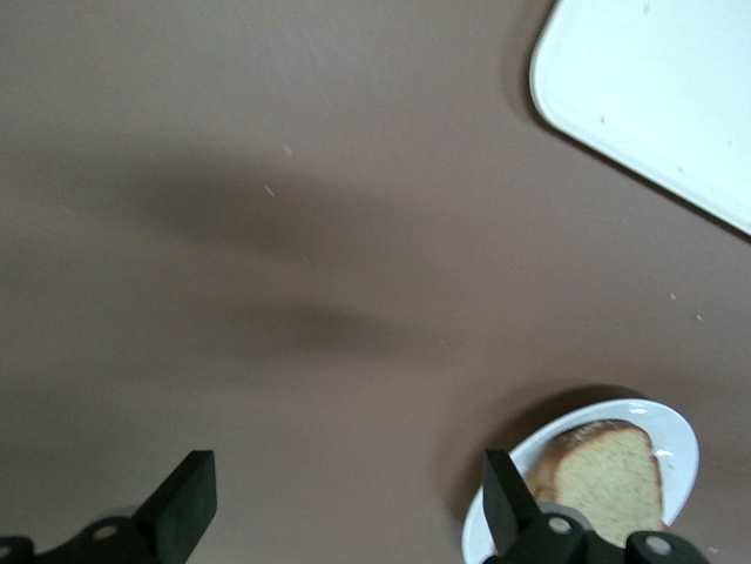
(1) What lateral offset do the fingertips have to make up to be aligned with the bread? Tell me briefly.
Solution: Estimate: 18.0 cm to the right.
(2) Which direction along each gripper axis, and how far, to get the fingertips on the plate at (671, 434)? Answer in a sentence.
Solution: Move the gripper 25.5 cm to the right, 7.9 cm down and 20.7 cm forward.
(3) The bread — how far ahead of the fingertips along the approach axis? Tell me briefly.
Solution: Roughly 17.7 cm ahead of the tips.
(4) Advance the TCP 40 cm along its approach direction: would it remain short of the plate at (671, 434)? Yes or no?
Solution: No
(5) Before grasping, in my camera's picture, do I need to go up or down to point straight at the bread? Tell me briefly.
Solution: Direction: down.
